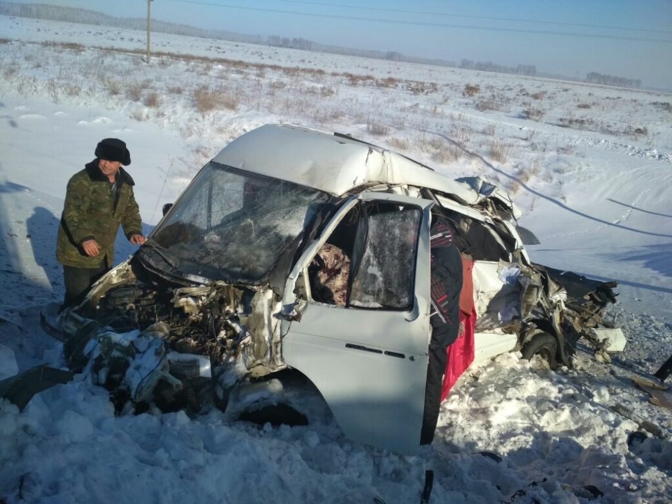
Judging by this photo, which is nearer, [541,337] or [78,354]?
[78,354]

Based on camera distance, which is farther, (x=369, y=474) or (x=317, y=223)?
(x=317, y=223)

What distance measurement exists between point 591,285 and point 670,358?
1.01 meters

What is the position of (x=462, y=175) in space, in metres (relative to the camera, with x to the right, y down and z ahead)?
(3.74, -2.26, 16.06)

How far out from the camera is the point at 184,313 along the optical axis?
3.80m

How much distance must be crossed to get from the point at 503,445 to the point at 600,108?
38916 millimetres

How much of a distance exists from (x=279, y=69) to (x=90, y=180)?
39.3m

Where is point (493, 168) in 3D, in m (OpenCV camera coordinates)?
(4.89, -2.57, 16.81)

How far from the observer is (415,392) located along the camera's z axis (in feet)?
11.1

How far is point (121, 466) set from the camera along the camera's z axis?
2629mm

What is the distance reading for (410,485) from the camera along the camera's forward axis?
3.35m

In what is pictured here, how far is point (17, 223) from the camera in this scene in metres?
7.04

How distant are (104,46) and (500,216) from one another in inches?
1804

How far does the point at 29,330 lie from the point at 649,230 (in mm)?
13145

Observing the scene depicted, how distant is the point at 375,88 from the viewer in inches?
1398

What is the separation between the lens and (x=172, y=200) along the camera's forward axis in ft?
35.5

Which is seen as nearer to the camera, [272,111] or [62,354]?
[62,354]

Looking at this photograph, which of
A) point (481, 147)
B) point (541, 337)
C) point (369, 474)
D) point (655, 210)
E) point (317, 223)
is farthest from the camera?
point (481, 147)

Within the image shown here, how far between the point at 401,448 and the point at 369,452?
0.23 m

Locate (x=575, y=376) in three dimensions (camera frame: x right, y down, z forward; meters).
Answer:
(2.39, 1.24, 5.40)

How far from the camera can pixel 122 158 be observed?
4543mm

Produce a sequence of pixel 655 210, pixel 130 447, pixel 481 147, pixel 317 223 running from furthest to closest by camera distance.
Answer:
pixel 481 147 → pixel 655 210 → pixel 317 223 → pixel 130 447

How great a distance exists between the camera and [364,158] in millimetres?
4340
